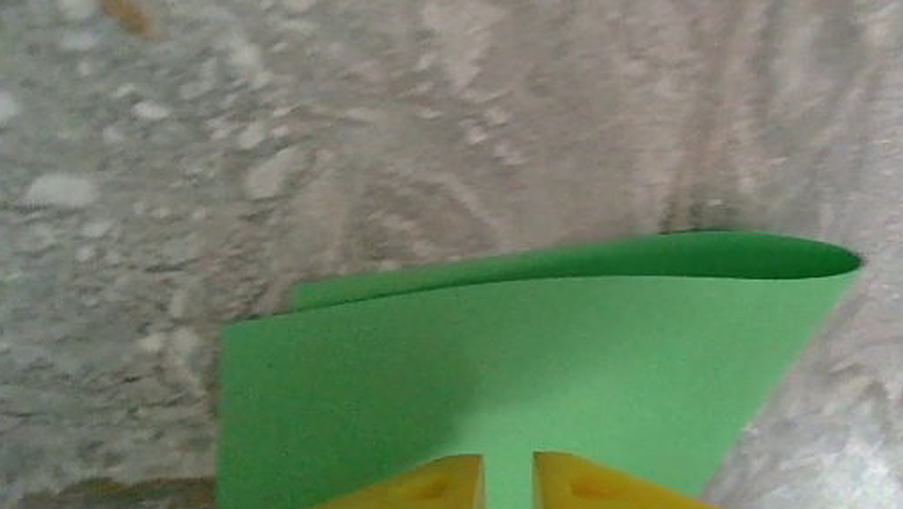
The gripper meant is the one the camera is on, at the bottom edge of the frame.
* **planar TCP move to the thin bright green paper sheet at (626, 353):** 0.018 m to the right; 0.009 m up.
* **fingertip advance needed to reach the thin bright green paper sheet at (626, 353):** 0.019 m.
